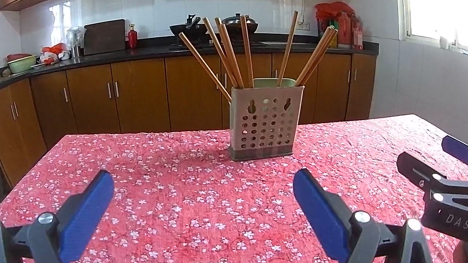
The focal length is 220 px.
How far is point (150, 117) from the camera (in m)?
1.553
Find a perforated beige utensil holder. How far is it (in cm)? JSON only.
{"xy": [265, 113], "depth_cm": 37.8}
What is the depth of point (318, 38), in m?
1.981
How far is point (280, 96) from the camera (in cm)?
36.7
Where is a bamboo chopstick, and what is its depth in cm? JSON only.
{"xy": [280, 76], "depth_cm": 40.4}
